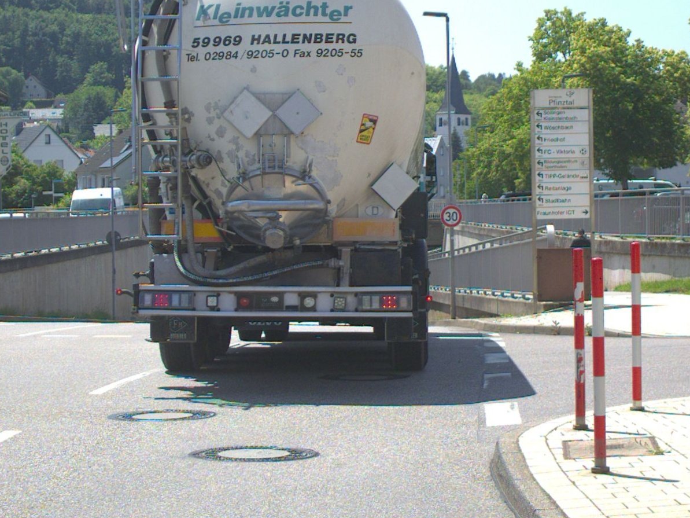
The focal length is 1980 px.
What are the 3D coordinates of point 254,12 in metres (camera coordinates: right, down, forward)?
(-0.73, -1.98, 16.02)

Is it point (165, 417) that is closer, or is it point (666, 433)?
point (666, 433)

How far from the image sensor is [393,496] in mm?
10668

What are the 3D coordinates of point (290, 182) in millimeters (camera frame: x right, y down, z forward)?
(-443, -612, 15896)

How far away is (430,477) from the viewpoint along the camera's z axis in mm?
11429

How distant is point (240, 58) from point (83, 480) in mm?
5672

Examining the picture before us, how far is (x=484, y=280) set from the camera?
5458 centimetres

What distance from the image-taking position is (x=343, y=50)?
15959mm

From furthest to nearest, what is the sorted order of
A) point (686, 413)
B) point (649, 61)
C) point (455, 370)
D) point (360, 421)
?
point (649, 61)
point (455, 370)
point (360, 421)
point (686, 413)

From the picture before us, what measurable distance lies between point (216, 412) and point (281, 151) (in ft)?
7.45

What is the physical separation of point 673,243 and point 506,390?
110ft

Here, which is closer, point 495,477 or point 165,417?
point 495,477

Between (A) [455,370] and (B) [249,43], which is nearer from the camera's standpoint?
(B) [249,43]

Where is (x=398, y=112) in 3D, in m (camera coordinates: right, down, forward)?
(0.44, -1.19, 16.26)

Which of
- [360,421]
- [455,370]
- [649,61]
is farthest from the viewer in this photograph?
[649,61]

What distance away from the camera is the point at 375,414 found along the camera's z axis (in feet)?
48.7

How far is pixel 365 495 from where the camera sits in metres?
10.6

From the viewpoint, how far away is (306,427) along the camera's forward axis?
13.9 metres

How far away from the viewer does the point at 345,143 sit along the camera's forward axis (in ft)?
52.6

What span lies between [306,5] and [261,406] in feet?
10.6

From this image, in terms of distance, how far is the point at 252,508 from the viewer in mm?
10146

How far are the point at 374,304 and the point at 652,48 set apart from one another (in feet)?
170

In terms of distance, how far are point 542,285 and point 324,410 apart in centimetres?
2330
